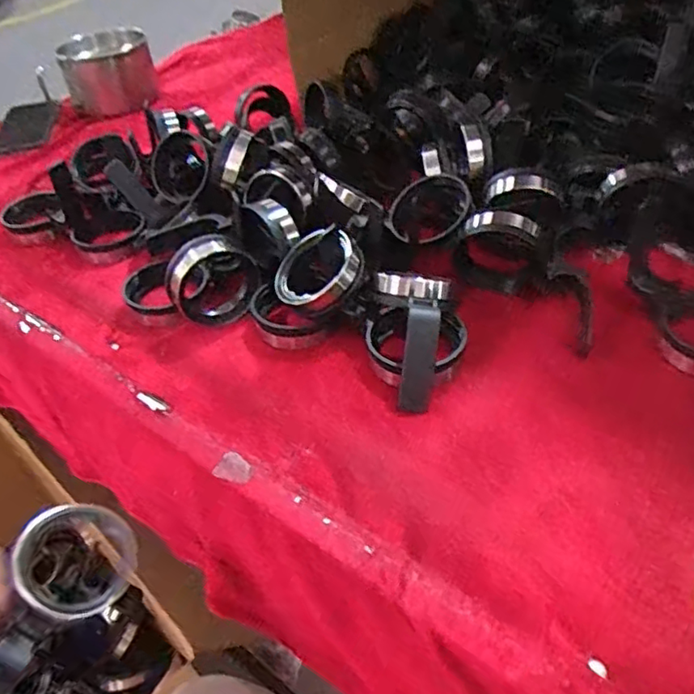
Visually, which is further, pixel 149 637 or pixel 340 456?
pixel 149 637

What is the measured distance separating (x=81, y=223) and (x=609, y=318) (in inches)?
19.98

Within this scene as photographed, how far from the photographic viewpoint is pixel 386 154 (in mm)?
645

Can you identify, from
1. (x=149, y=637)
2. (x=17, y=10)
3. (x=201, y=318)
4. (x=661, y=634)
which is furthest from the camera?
(x=17, y=10)

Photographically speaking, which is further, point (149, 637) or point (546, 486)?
point (149, 637)

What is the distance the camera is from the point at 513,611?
1.033 ft

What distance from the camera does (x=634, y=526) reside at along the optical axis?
0.35 metres

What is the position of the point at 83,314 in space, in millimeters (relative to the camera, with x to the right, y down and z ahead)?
(-226, -28, 527)

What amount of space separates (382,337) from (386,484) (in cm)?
12.7

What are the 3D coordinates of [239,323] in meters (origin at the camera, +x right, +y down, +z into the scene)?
(-0.090, -0.020, 0.514)

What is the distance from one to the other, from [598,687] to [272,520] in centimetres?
19.3

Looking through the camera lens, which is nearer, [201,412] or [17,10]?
[201,412]

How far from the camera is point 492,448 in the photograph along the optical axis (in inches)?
15.62

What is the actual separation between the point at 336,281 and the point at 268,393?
0.10 meters

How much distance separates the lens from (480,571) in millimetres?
334

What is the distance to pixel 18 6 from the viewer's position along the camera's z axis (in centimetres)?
160.6

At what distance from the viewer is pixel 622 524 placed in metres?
0.35

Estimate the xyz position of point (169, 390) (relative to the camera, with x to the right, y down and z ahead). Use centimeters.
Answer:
(-13.3, 3.2, 46.0)

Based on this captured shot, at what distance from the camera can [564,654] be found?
0.30 meters

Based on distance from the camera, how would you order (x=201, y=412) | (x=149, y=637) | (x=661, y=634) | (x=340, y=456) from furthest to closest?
(x=149, y=637), (x=201, y=412), (x=340, y=456), (x=661, y=634)

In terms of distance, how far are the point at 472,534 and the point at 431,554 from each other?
0.03 m

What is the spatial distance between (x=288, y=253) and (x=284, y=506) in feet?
0.70

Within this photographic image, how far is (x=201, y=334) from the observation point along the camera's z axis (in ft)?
1.65
